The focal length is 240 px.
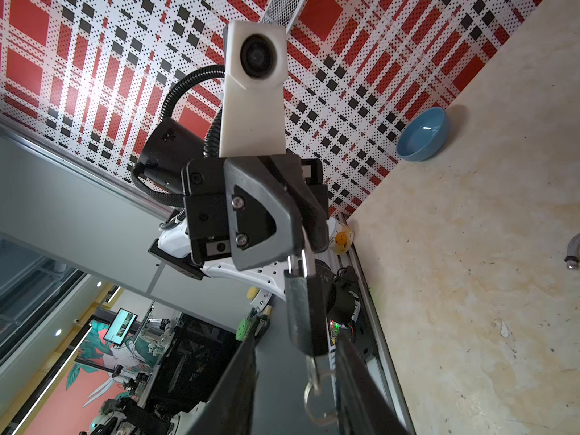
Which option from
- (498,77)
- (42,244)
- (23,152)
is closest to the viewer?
(498,77)

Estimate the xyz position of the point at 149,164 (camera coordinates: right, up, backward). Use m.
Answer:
(-0.122, 0.043, -0.211)

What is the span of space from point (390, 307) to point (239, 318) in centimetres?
76.5

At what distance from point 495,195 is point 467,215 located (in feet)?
0.148

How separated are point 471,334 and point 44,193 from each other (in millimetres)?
1065

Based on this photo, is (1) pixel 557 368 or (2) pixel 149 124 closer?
(1) pixel 557 368

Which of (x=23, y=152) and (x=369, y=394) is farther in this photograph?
(x=23, y=152)

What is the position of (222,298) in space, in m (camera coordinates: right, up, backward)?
(-0.267, -0.303, -0.982)

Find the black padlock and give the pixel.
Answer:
(306, 313)

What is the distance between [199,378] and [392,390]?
391 millimetres

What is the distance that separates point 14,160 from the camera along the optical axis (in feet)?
2.223

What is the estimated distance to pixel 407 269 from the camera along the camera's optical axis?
17.22 inches

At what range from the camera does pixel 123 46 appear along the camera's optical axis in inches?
21.50

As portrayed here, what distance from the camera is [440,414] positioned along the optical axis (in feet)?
0.976

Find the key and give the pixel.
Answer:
(311,371)

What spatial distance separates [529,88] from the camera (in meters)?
0.390

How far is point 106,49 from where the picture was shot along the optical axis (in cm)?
54.8

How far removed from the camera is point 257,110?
0.163 metres

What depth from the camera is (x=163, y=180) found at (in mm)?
220
